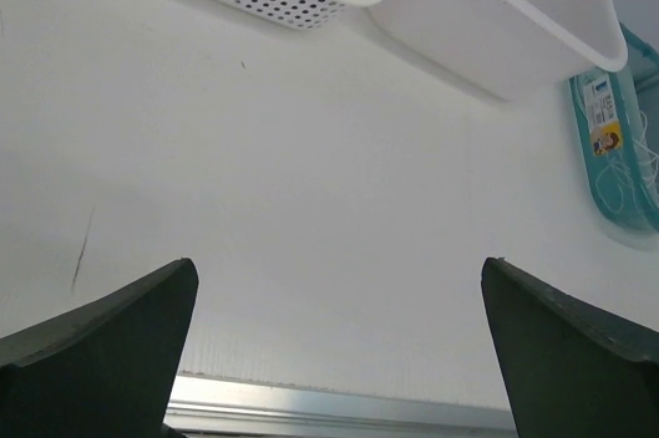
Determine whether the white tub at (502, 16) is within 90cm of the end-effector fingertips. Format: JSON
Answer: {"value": true}
